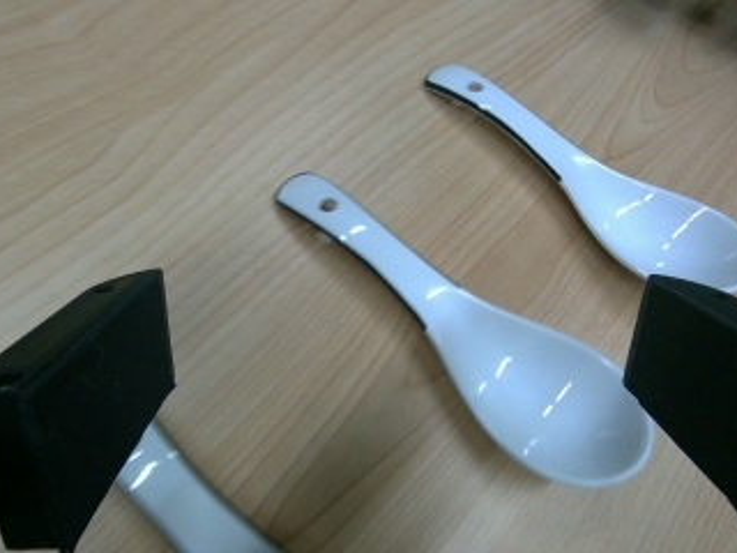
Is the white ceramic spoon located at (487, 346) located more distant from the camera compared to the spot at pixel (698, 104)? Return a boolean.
false

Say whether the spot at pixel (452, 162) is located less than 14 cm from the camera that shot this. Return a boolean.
false

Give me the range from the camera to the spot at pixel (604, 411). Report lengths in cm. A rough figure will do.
It's roughly 15 cm from the lens.

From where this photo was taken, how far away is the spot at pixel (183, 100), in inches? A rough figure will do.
The depth is 7 in.

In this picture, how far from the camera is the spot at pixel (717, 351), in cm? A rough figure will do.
The spot at pixel (717, 351) sits about 8 cm away.

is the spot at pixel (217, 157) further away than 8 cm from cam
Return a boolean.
true

